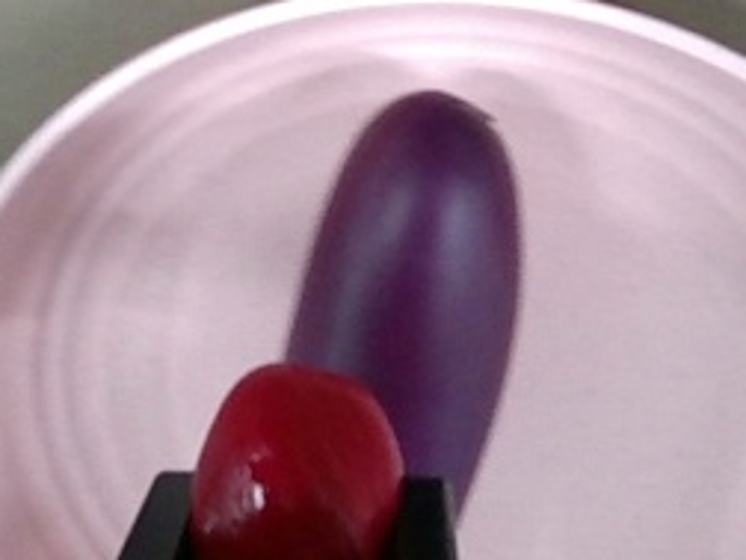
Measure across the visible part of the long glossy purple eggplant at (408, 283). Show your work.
True size ≈ 3.6 cm
Edge pixels: (311, 255), (513, 315)
Size in the image = √((513 - 311)² + (315 - 255)²) = 211 px
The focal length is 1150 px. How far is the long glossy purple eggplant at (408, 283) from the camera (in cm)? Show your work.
Distance from the camera = focal length × true size / size in the image = 1150 × 3.6 / 211 = 19.6 cm
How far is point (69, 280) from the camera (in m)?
0.22
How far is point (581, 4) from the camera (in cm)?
17.3
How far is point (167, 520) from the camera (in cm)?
14.5
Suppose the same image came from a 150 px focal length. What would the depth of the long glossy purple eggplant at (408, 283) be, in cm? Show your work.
Distance from the camera = focal length × true size / size in the image = 150 × 3.6 / 211 = 2.6 cm
